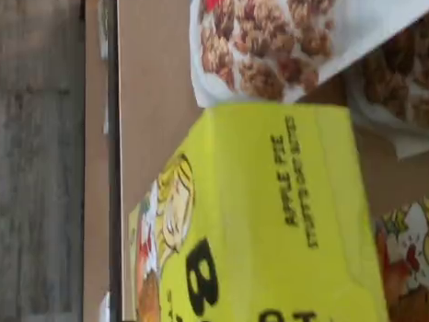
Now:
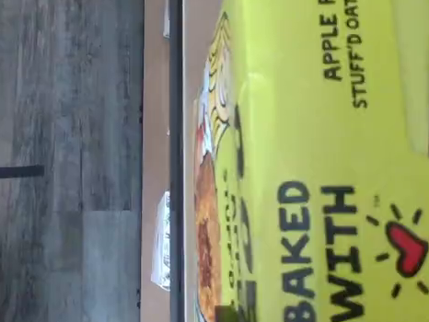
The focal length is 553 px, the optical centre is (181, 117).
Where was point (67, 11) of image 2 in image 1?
[8, 111]
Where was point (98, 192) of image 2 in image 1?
[36, 296]
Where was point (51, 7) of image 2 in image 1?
out of view
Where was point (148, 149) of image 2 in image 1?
[89, 248]
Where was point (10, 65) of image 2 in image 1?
out of view
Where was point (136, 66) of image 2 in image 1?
[77, 163]
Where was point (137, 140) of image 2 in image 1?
[78, 238]
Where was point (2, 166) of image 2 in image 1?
out of view
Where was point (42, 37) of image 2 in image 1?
out of view
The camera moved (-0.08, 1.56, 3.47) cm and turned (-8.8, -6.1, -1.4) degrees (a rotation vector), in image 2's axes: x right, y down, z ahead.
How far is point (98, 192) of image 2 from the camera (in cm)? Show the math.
In image 1: (36, 296)
Lens distortion: small
With the camera's turn undone = (36, 296) rotated by (8.8, 6.1, 1.4) degrees = (98, 200)
Shift in y = 200 - 192 = 8 px, too small to triangulate
Estimated depth ≈ 98.2 cm
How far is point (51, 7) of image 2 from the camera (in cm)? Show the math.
In image 1: out of view, so can't triangulate
Estimated depth ≈ 106.4 cm
